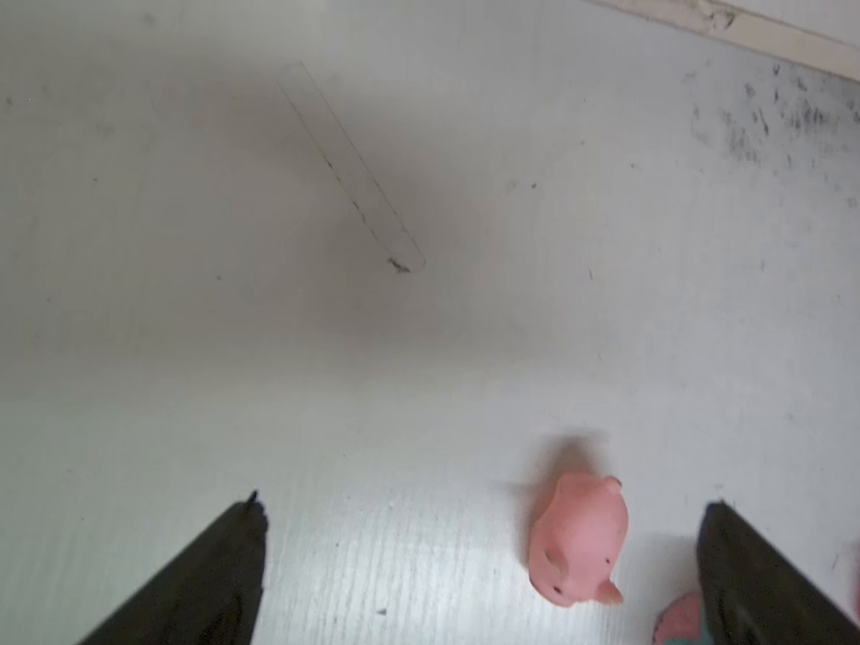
**Question:** How wide is the peach-pink toy at pixel (582,523), so I know how far to open the claw? (in inches)
**Answer:** 1.3 inches.

**Question:** What's the z-distance of the peach-pink toy at pixel (582,523) from the camera? (in inches)
**Answer:** 6.9 inches.

